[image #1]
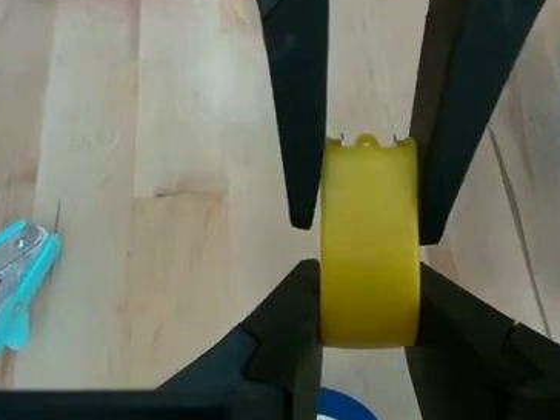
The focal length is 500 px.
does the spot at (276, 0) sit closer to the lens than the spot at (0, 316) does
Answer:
Yes.
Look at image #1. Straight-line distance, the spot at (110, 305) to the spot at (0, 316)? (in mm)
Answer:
40 millimetres.
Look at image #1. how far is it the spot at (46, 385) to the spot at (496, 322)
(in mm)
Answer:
194 millimetres.
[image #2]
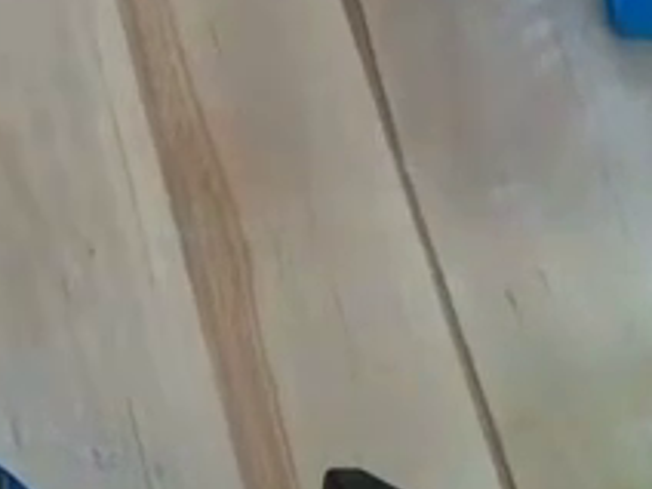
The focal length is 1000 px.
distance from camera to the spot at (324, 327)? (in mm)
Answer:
182 millimetres.
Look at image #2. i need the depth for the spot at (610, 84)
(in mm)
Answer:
216 millimetres.
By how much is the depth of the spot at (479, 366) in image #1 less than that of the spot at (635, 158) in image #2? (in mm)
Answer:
147 millimetres.
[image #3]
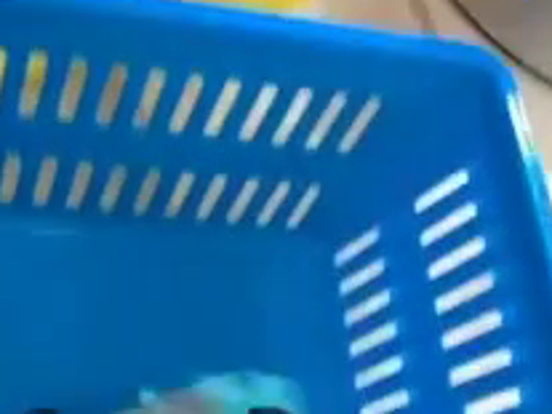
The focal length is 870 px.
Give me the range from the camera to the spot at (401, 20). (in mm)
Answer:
260 millimetres.
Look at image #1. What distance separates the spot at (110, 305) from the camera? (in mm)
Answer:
221 millimetres.
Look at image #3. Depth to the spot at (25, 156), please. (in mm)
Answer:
164 millimetres.
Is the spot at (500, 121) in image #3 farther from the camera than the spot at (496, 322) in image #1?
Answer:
Yes.
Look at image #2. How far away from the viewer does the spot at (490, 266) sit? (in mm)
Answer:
195 millimetres.
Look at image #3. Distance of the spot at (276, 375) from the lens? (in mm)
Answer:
181 millimetres.
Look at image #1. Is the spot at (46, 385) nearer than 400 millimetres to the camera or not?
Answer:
Yes.
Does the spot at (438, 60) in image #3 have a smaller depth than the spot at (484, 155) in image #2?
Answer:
Yes.
